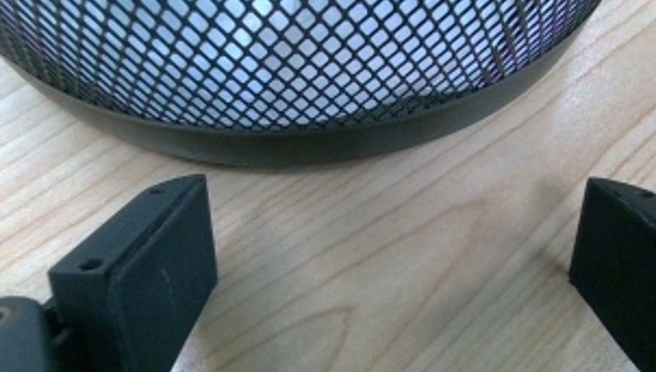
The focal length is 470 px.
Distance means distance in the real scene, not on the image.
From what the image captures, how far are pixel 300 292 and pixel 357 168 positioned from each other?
0.044 meters

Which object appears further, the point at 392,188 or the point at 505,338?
the point at 392,188

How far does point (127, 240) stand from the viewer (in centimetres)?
8.0

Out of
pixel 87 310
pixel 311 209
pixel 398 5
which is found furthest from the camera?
pixel 311 209

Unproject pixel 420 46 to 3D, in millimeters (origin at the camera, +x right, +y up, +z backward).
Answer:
(22, 33, -112)

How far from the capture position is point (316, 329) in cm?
13.0

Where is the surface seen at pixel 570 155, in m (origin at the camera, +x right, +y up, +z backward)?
(0.080, 0.010, -0.150)

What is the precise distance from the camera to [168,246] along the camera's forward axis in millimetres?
88

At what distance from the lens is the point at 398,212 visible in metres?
0.145

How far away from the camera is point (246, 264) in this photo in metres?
0.141

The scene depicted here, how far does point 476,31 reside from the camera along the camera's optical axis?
0.368ft

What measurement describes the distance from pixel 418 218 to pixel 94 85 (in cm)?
9.5

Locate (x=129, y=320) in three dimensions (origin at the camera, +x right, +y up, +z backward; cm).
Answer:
(-3.1, -2.1, -7.5)

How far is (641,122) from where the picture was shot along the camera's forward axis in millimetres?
153

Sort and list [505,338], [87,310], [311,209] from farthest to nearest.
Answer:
[311,209], [505,338], [87,310]

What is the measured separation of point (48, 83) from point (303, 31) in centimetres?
7.7

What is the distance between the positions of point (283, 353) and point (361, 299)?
1.03 inches

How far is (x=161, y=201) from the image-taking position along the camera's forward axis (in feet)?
0.310

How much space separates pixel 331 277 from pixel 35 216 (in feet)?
0.311

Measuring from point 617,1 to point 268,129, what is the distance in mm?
148

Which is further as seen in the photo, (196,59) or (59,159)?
(59,159)

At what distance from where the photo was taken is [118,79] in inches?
4.71

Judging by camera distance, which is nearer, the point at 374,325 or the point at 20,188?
the point at 374,325
